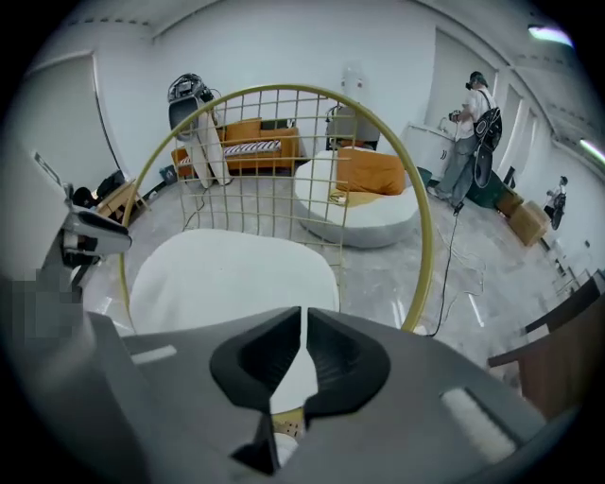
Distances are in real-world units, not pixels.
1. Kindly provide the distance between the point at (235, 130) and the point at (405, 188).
Around 208.1 cm
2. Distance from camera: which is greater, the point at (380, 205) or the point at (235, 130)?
The point at (235, 130)
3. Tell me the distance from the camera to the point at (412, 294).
Around 63.8 cm
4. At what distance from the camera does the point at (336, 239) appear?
Around 84.9 cm
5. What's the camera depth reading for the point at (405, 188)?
Around 86.9 cm
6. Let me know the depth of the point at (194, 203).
Around 130.8 cm
